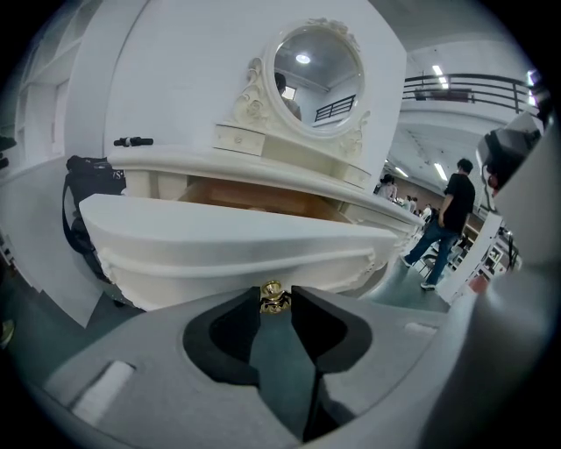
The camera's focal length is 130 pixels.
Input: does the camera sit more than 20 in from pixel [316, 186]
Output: nope
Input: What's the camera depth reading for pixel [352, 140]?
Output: 22.7 in
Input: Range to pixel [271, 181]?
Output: 7.7 in
